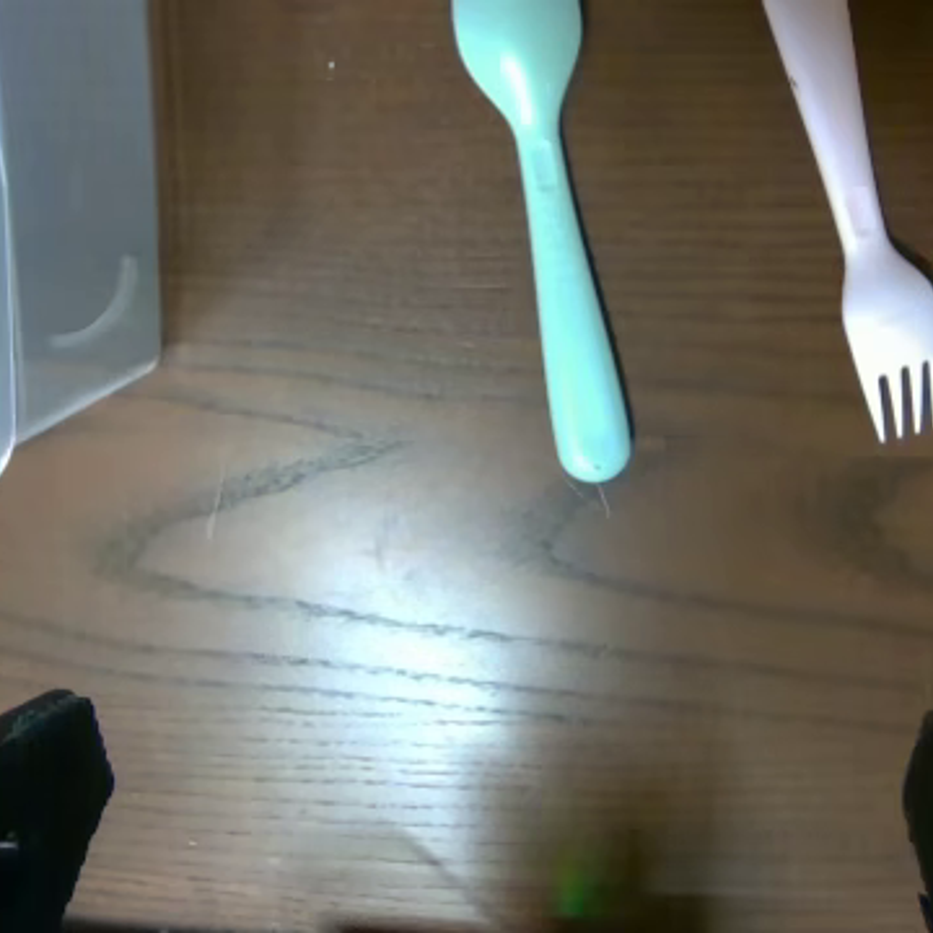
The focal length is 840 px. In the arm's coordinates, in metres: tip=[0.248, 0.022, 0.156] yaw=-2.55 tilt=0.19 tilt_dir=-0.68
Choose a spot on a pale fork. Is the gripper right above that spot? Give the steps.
Pale fork: at (895, 314)
Where the gripper would land: (528, 443)
Error right in the picture ~ 0.101 m
Error up in the picture ~ 0.042 m
Picture right, in the arm's axes = (cos(yaw), sin(yaw)) = (cos(-2.55), sin(-2.55)) = (-0.830, -0.558)
Picture up, in the arm's axes = (-sin(yaw), cos(yaw)) = (0.558, -0.830)
Move = error right * picture right + error up * picture up = 0.101 * (-0.830, -0.558) + 0.042 * (0.558, -0.830) = (-0.060, -0.091) m
New position = tip + move = (0.248, 0.022) + (-0.060, -0.091) = (0.188, -0.069) m
Distance to move = sqrt((-0.060)**2 + (-0.091)**2) = 0.109 m
Lined up (within 0.02 m)? 0.109 >= 0.02, so no
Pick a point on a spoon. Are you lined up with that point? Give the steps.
Spoon: at (594, 428)
Where the gripper would land: (528, 443)
Error right in the picture ~ 0.020 m
Error up in the picture ~ 0.006 m
Picture right, in the arm's axes = (cos(yaw), sin(yaw)) = (cos(-2.55), sin(-2.55)) = (-0.830, -0.558)
Picture up, in the arm's axes = (-sin(yaw), cos(yaw)) = (0.558, -0.830)
Move = error right * picture right + error up * picture up = 0.020 * (-0.830, -0.558) + 0.006 * (0.558, -0.830) = (-0.013, -0.016) m
New position = tip + move = (0.248, 0.022) + (-0.013, -0.016) = (0.235, 0.006) m
Distance to move = sqrt((-0.013)**2 + (-0.016)**2) = 0.021 m
Lined up (within 0.02 m)? 0.021 >= 0.02, so no
